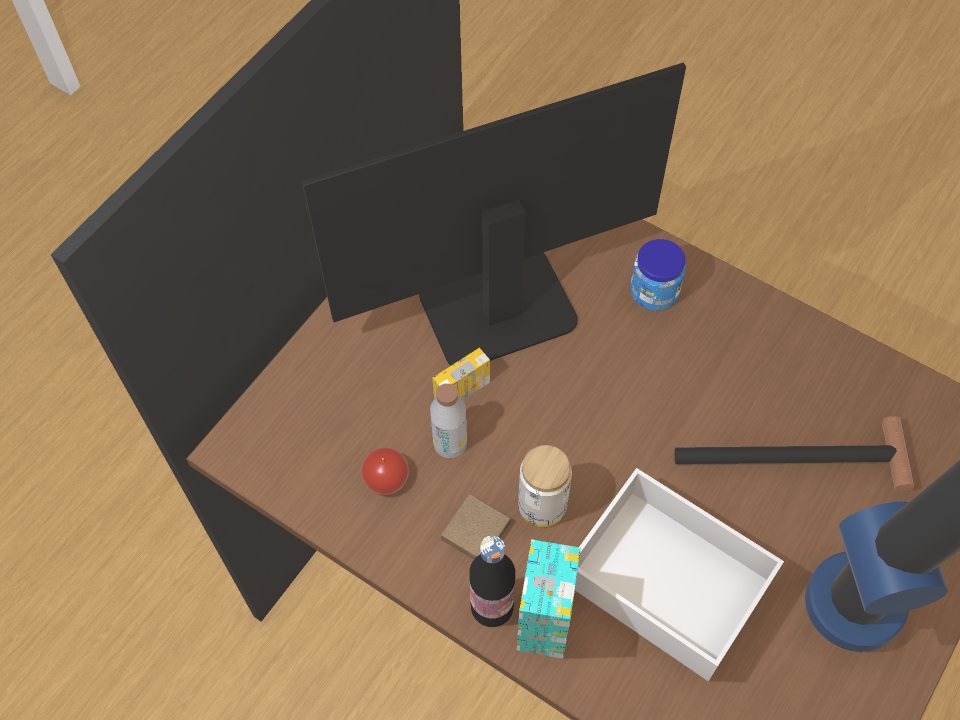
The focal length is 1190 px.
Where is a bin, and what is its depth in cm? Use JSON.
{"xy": [673, 573], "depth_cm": 168.4}
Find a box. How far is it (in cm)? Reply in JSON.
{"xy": [547, 598], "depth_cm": 148.7}
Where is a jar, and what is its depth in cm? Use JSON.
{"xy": [544, 485], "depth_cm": 160.5}
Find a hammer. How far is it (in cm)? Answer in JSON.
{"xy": [814, 454], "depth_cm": 175.0}
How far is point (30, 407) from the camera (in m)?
2.755
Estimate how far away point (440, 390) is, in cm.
165.4
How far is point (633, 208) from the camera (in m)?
1.803
